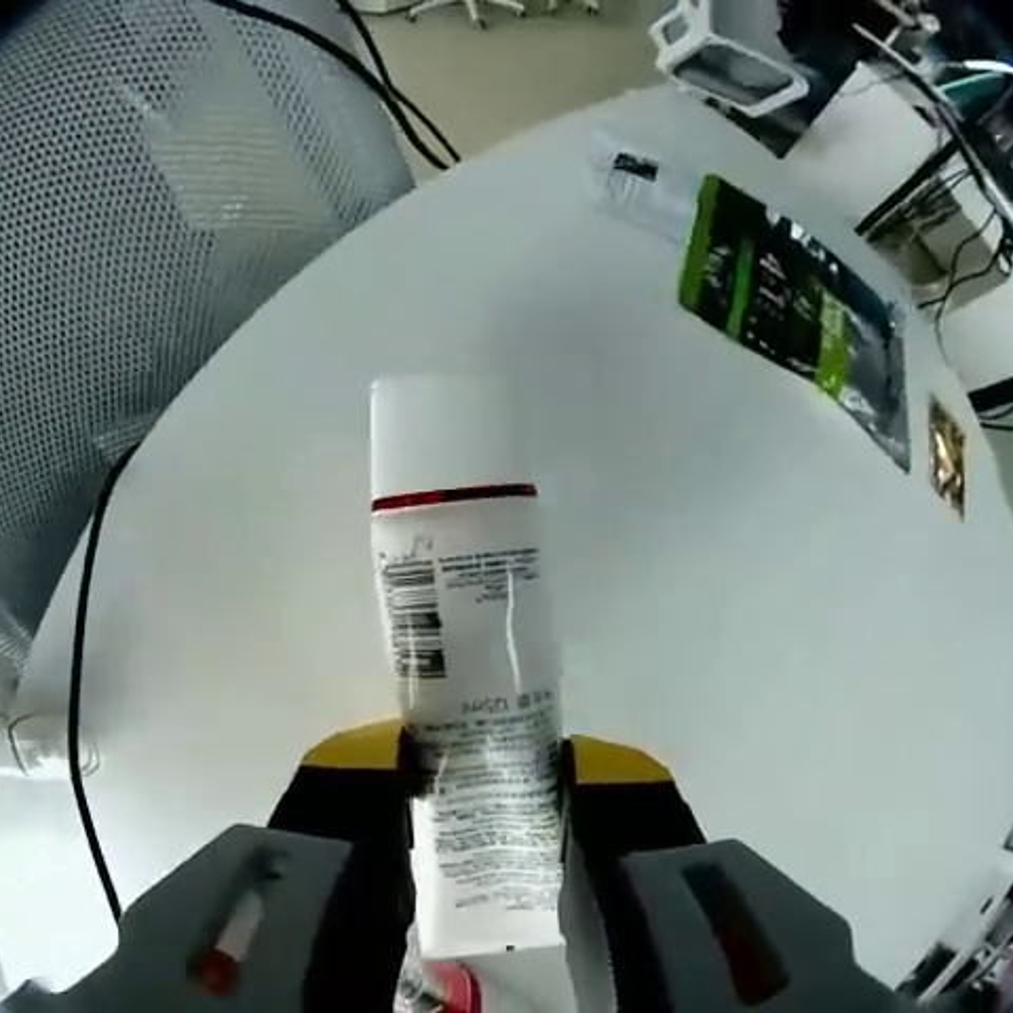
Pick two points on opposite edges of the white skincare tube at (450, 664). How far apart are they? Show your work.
Real size ≈ 4.0 cm
Edges: (393, 671), (555, 653)
Size in pixels = √((555 − 393)² + (671 − 653)²) = 163 px
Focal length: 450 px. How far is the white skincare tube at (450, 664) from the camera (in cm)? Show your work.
Depth = focal length × real size / size in pixels = 450 × 4.0 / 163 = 11.0 cm
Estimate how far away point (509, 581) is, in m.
0.106
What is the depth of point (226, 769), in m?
0.130
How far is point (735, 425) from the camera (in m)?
0.150
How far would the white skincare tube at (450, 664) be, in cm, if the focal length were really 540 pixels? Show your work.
Depth = focal length × real size / size in pixels = 540 × 4.0 / 163 = 13.3 cm
